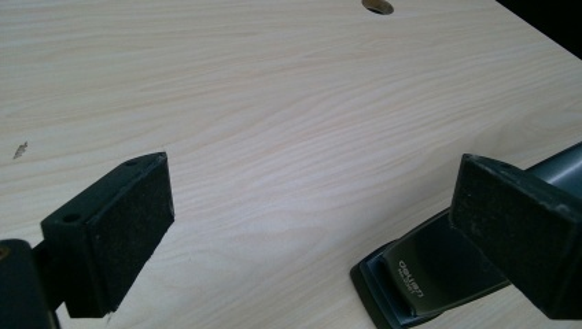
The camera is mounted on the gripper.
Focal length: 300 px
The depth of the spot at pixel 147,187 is 8.1 centimetres.
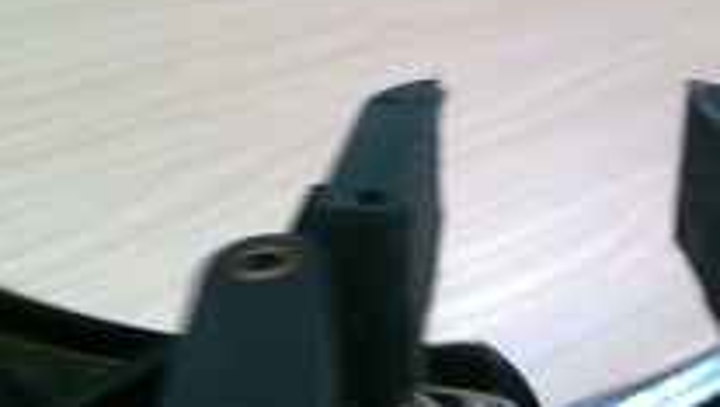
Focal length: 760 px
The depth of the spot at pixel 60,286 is 29.1 centimetres.
